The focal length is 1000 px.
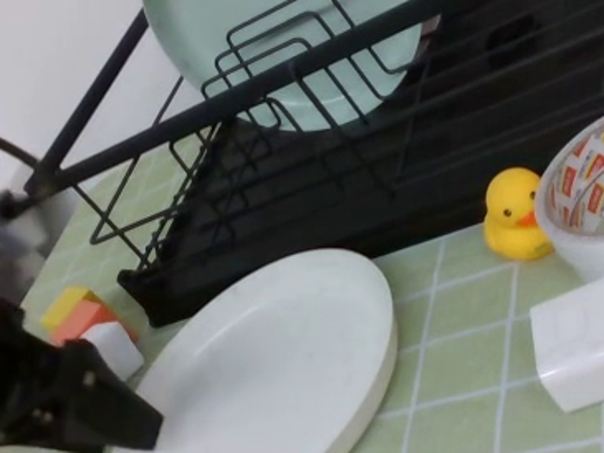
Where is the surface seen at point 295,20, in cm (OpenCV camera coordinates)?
(-0.4, -13.1, 65.7)

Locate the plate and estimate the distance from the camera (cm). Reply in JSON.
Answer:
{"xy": [268, 387], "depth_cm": 54.4}

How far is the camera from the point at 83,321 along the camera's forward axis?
0.662m

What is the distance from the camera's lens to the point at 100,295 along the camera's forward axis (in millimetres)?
766

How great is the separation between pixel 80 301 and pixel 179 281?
73mm

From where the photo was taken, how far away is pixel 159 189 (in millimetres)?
826

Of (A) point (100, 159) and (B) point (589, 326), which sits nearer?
(B) point (589, 326)

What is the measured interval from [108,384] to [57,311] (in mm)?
182

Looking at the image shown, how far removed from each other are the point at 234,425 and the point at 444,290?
137 millimetres

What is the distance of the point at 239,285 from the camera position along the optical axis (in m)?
0.610

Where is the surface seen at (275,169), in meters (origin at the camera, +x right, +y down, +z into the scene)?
(-0.018, -0.038, 0.678)

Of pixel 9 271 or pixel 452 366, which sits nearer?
pixel 452 366

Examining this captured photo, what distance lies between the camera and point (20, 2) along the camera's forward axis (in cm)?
87.9

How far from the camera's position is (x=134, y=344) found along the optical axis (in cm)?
67.8

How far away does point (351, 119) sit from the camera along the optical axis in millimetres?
674

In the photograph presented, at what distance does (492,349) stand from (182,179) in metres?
0.407

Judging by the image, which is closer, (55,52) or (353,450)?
(353,450)

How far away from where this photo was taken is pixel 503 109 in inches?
21.48
